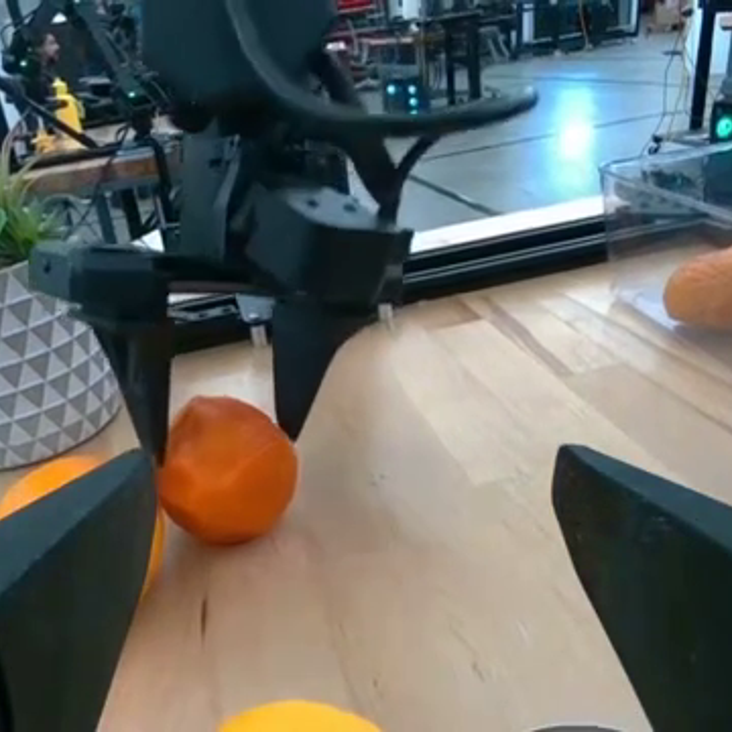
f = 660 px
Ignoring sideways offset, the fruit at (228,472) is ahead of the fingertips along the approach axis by 169 millimeters.
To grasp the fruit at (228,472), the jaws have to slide left.
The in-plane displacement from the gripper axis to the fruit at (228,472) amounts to 45 millimeters left and 98 millimeters down.
